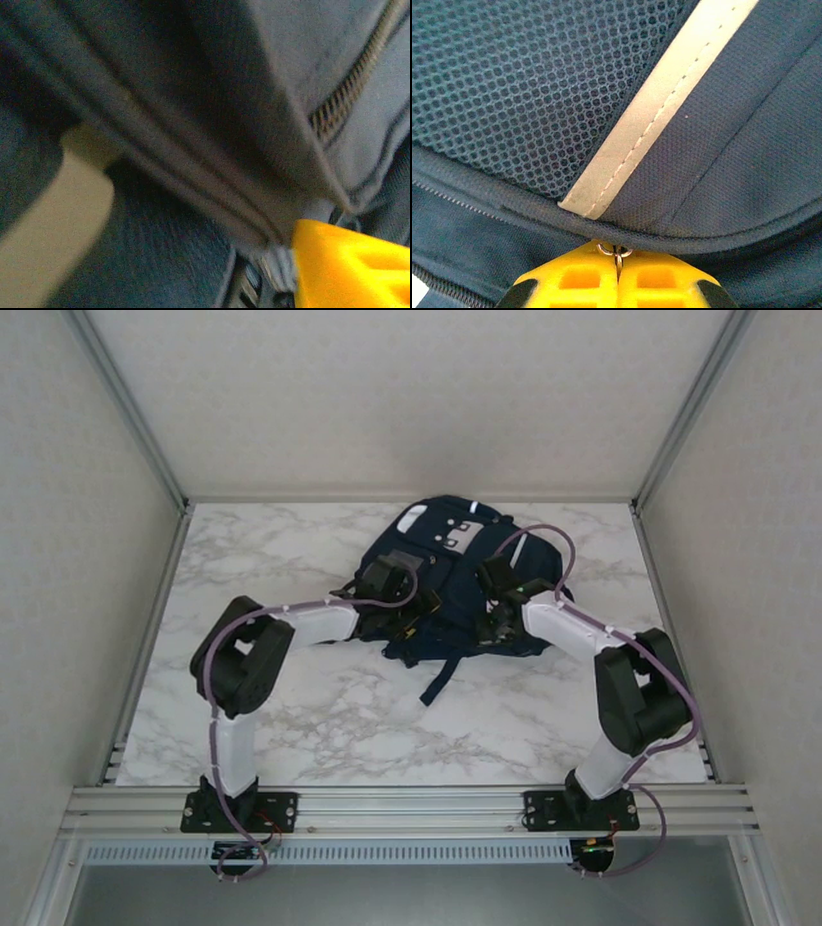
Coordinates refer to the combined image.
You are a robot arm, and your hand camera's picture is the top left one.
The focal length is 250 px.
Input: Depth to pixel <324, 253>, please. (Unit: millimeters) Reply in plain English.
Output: The estimated depth of pixel <324, 253> from the camera is 69 millimetres.
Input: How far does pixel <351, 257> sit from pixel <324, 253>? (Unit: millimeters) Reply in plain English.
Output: A straight line from pixel <324, 253> to pixel <351, 257> would be 7 millimetres long.
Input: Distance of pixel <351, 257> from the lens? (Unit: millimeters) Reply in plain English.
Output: Pixel <351, 257> is at a depth of 67 millimetres.
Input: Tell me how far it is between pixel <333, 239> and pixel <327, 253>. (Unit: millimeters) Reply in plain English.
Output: Pixel <333, 239> and pixel <327, 253> sit about 7 millimetres from each other.
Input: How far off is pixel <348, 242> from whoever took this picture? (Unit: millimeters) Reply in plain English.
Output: Seen from the camera, pixel <348, 242> lies at a depth of 72 millimetres.
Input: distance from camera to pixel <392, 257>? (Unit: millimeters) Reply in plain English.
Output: Looking through the camera, pixel <392, 257> is about 66 millimetres away.
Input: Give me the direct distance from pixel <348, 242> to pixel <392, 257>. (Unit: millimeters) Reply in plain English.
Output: Pixel <348, 242> and pixel <392, 257> sit about 10 millimetres from each other.
